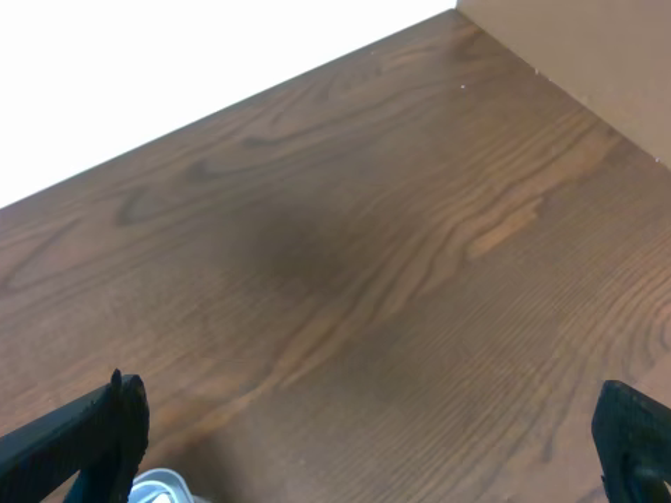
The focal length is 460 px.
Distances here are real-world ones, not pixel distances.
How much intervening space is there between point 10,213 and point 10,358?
17.5cm

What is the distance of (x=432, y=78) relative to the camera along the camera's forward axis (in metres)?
0.607

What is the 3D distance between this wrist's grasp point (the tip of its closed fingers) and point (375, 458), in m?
0.314

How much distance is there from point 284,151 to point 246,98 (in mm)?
110

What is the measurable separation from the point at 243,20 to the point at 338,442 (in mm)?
457

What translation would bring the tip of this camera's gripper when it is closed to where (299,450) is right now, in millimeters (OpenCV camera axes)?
(-36, 133, 288)

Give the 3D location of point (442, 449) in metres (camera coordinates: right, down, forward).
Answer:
(0.090, 0.166, 0.374)

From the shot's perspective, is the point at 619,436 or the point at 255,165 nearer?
the point at 619,436

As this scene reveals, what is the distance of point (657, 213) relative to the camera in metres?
0.479

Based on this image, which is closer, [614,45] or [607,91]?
[614,45]

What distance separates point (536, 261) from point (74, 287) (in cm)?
47.1

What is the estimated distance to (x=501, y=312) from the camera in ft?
1.418

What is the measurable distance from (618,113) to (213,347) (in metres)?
0.543

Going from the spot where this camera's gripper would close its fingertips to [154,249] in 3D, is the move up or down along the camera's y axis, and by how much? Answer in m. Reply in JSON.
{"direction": "up", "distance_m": 0.037}

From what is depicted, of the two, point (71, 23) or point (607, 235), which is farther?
point (607, 235)

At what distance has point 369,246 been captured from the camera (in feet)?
1.569

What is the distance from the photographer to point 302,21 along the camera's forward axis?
56.4 centimetres

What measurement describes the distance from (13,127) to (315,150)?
11.91 inches

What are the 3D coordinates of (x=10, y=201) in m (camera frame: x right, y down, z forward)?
(-0.352, -0.054, 0.517)

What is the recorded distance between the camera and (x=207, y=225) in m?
0.504

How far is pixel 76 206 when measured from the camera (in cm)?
52.6

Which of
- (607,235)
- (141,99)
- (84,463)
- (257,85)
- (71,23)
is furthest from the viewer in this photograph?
(257,85)

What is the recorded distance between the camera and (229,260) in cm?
48.1

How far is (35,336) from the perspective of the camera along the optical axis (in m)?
0.450

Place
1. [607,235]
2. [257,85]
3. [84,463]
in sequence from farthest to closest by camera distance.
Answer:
[257,85] → [607,235] → [84,463]

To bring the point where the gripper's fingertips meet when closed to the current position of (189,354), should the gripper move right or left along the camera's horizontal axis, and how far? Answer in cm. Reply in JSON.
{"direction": "left", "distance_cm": 14.2}

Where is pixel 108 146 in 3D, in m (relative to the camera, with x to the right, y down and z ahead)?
(-0.260, -0.121, 0.539)
